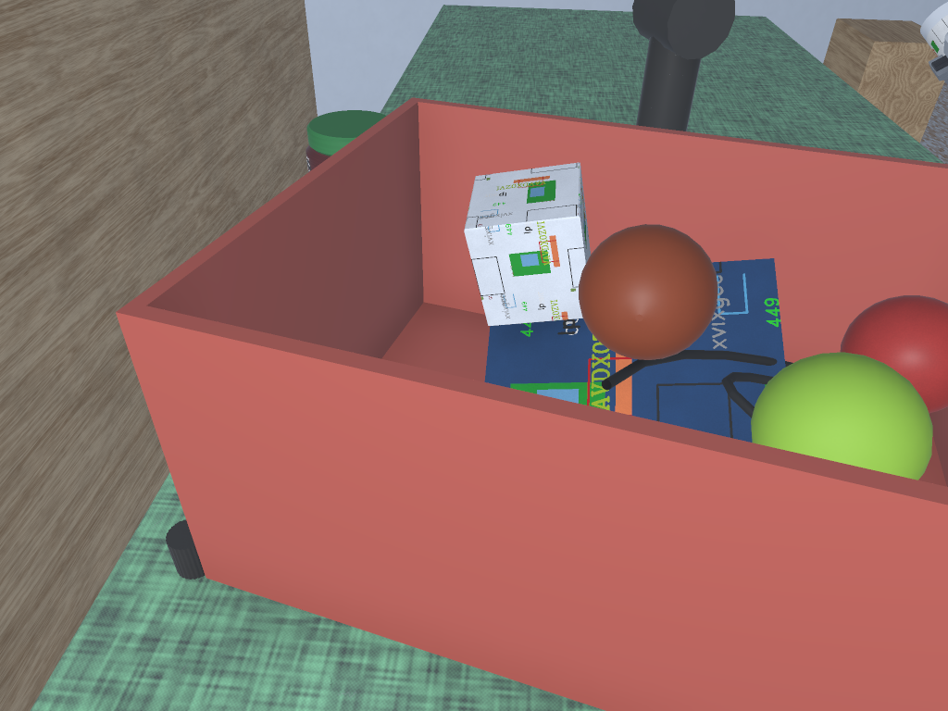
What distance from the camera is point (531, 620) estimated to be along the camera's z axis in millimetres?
302

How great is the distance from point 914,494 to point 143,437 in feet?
3.45

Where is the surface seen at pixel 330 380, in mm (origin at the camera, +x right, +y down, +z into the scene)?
(-52, 9, 258)

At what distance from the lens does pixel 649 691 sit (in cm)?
30.4

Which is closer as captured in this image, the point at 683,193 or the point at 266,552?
the point at 266,552

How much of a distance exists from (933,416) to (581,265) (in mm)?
275

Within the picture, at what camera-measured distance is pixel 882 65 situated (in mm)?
2419

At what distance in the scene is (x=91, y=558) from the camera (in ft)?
3.07

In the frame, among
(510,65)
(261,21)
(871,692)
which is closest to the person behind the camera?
(871,692)

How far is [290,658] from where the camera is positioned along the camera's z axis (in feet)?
1.12

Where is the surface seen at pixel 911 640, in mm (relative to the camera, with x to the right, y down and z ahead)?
(148, 96, 238)

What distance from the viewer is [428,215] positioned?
546mm

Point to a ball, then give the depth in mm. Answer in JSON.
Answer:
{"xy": [648, 292], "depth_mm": 314}

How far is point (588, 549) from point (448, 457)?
0.06 metres

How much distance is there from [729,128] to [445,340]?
645mm

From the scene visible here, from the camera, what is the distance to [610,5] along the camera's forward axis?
3.59m

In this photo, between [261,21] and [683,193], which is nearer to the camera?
[683,193]

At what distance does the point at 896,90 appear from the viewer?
246.3 centimetres
